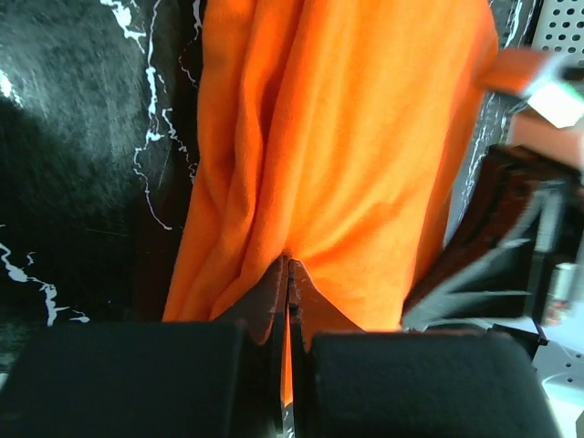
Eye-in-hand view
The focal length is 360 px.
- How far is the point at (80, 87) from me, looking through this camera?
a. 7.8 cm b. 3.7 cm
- a
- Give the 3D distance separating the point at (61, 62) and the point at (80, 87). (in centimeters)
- 0.6 cm.
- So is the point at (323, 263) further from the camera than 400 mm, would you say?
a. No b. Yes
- a
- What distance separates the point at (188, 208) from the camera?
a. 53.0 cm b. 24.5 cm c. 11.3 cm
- c
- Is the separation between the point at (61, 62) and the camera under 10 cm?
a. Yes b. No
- a
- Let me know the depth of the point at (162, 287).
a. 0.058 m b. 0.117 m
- b
